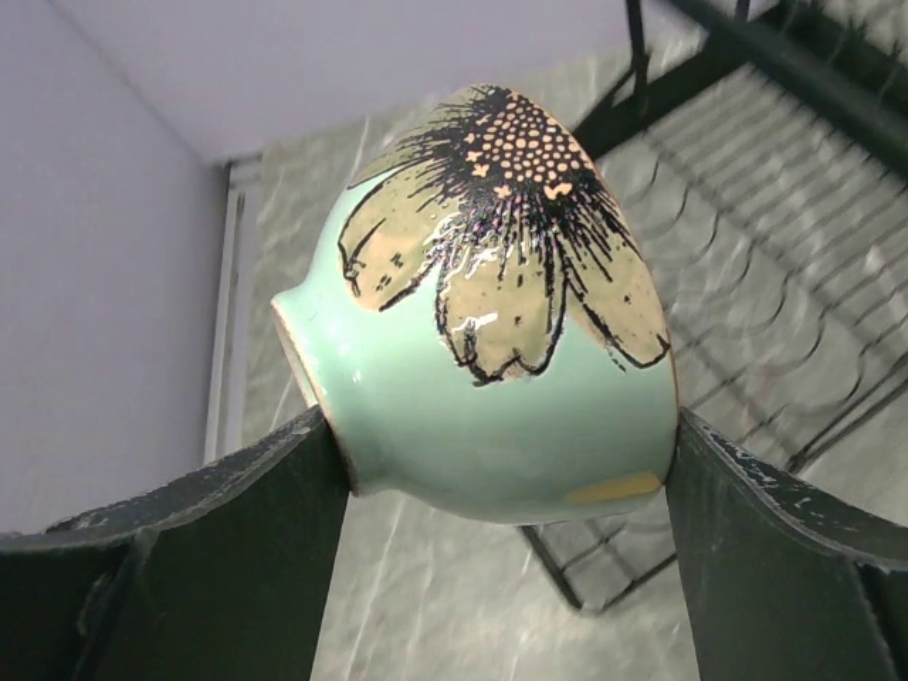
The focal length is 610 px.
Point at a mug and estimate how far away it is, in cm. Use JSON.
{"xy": [471, 322], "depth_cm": 11.6}
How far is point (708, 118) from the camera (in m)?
0.523
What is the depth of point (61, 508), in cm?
39.3
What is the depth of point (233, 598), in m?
0.085
